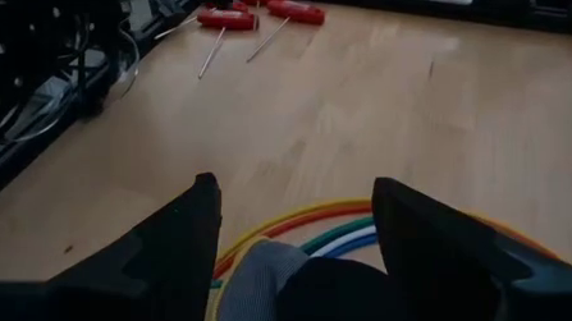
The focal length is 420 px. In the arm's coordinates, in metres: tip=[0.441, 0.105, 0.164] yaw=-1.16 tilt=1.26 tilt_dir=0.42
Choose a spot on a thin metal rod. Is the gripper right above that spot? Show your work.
Thin metal rod: at (218, 44)
Spot straight below the gripper: below the image
Gap right in the image ~ -0.060 m
Gap up in the image ~ 0.361 m
Image right, in the arm's axes = (cos(yaw), sin(yaw)) = (cos(-1.16), sin(-1.16)) = (0.399, -0.917)
Image up, in the arm's axes = (-sin(yaw), cos(yaw)) = (0.917, 0.399)
Move = gap right * image right + gap up * image up = -0.060 * (0.399, -0.917) + 0.361 * (0.917, 0.399) = (0.307, 0.199) m
New position = tip + move = (0.441, 0.105) + (0.307, 0.199) = (0.748, 0.304) m
Distance to move = sqrt(0.307**2 + 0.199**2) = 0.366 m
Lined up (within 0.02 m)? 0.366 >= 0.02, so no
